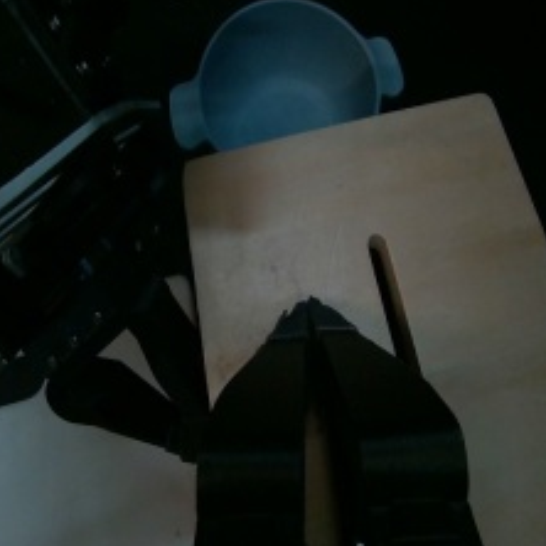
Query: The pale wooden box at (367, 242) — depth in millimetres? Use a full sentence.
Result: The distance from the camera to the pale wooden box at (367, 242) comes out to 154 mm.
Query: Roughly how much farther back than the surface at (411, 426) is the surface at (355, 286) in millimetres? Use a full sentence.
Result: The depth offset of the surface at (355, 286) relative to the surface at (411, 426) is 75 mm.
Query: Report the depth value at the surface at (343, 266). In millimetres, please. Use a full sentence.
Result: The photo places the surface at (343, 266) at a depth of 150 mm.
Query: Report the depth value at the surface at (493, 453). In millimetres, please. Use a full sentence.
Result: Seen from the camera, the surface at (493, 453) lies at a depth of 133 mm.
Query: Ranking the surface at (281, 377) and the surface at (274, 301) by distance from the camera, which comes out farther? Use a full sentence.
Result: In this photo, of the surface at (281, 377) and the surface at (274, 301), the more distant one is the surface at (274, 301).
